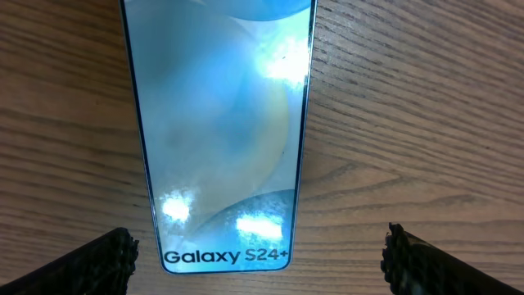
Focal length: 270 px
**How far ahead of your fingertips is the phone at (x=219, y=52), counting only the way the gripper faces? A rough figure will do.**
4 centimeters.

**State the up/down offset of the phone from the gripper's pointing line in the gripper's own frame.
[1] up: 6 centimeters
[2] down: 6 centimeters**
1

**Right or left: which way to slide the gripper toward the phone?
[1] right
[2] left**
2

